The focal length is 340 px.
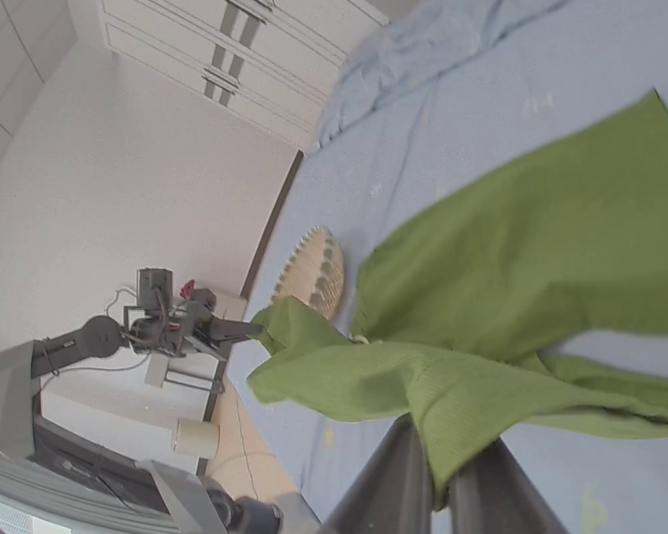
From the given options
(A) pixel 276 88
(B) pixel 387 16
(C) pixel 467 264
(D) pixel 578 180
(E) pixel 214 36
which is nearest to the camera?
(D) pixel 578 180

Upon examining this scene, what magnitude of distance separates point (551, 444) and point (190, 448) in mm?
3605

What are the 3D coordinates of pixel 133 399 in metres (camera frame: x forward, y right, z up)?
(3.316, -2.078, -1.327)

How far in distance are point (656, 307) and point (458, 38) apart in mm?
653

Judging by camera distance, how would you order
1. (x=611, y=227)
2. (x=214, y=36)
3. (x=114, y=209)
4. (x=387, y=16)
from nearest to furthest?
(x=611, y=227) < (x=387, y=16) < (x=214, y=36) < (x=114, y=209)

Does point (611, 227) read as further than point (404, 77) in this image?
No

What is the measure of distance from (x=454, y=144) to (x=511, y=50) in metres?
0.200

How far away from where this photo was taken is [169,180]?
3.056 m

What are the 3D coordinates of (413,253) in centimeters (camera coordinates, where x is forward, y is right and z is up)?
(47.2, 11.0, 1.9)

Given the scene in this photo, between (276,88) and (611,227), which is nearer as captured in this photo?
(611,227)

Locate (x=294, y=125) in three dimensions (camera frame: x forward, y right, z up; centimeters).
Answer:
(235.3, -30.5, 97.8)

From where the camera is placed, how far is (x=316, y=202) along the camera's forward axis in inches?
43.32

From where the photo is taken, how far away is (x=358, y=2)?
114.2 cm

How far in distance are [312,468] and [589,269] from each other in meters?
0.552

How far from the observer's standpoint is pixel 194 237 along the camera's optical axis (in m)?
3.271

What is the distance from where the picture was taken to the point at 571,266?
0.829ft

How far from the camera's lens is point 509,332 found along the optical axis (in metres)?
0.274

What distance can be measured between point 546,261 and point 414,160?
38.9 cm

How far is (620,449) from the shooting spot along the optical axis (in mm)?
184

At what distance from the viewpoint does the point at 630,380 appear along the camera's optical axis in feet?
0.622

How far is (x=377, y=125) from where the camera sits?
87.4cm

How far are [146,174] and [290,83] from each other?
1820mm

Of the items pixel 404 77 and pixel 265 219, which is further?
pixel 265 219
